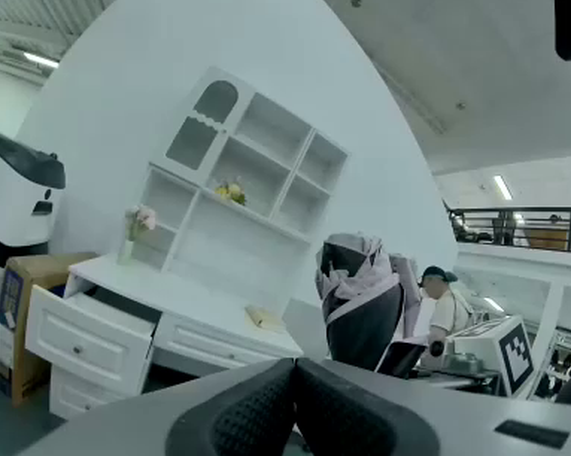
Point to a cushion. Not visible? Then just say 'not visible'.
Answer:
not visible
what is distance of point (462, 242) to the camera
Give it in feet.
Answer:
14.3
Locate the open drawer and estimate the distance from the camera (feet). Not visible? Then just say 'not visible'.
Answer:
(99, 328), 1.7 feet
